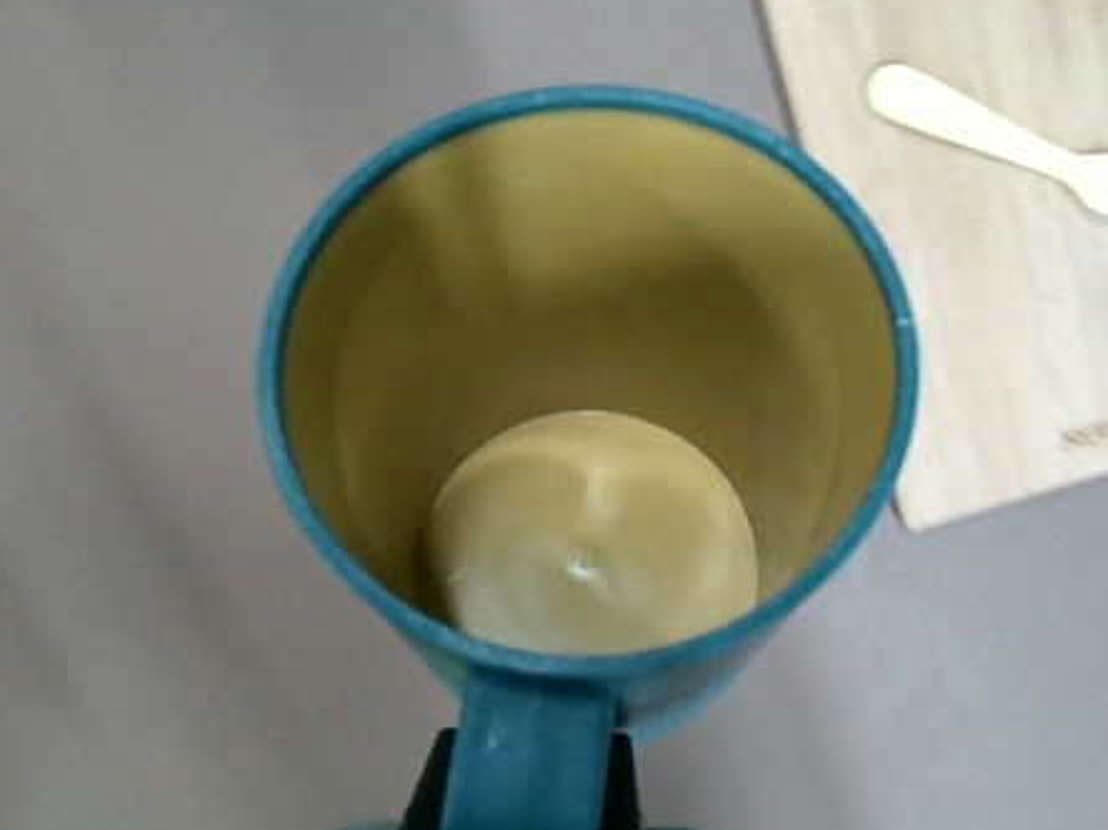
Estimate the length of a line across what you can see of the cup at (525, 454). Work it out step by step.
Physical size ≈ 7.5 cm
Opposite edges: (280, 274), (766, 631)
Apparent size = √((766 − 280)² + (631 − 274)²) = 603 px
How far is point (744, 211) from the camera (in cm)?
14.5
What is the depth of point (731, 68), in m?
0.450
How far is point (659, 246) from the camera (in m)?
0.160
